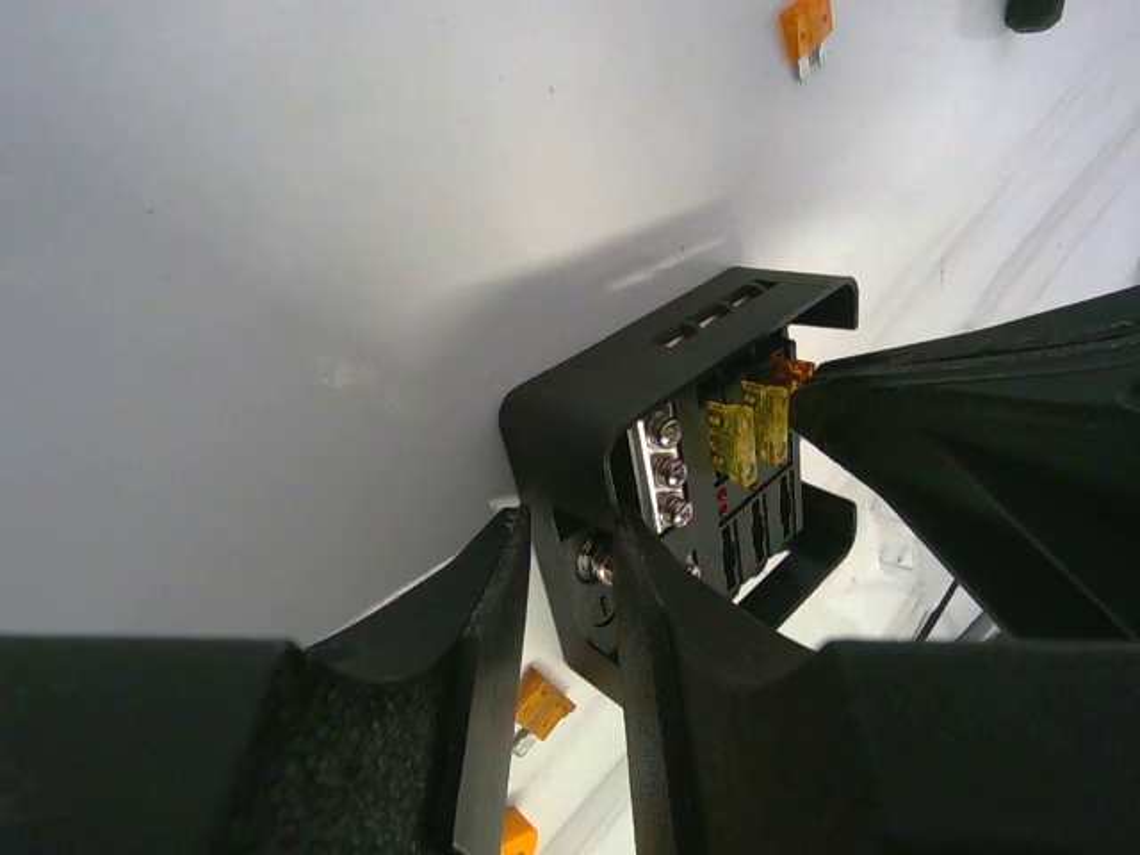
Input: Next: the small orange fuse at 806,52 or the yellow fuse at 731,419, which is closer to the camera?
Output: The yellow fuse.
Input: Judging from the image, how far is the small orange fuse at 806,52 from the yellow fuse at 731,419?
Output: 4.0 inches.
